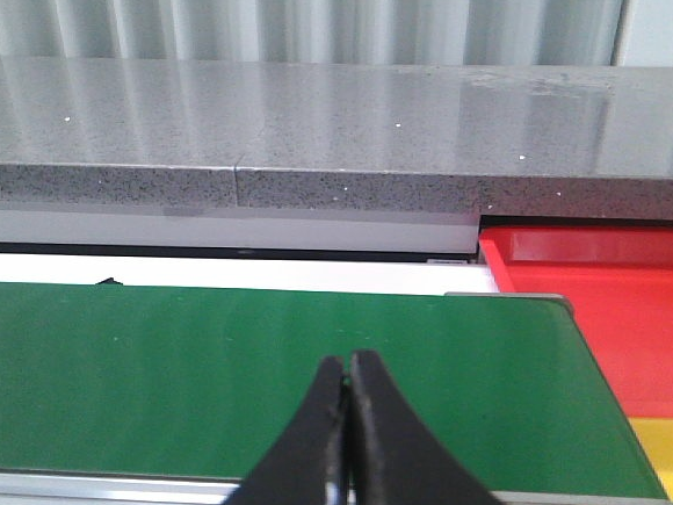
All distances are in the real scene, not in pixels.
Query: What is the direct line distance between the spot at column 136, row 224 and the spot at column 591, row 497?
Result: Approximately 0.453 meters.
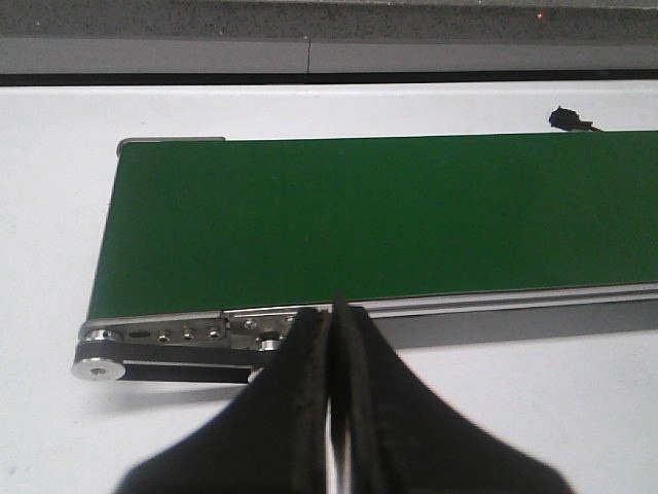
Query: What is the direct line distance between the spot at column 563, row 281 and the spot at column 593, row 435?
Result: Approximately 0.105 meters.
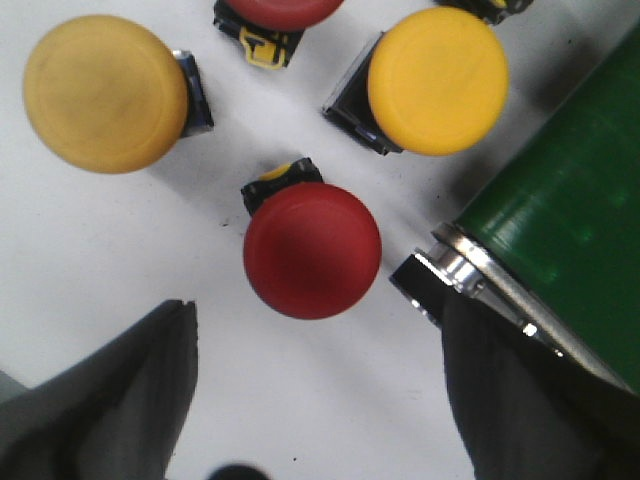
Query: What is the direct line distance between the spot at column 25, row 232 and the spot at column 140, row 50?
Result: Approximately 0.114 meters.
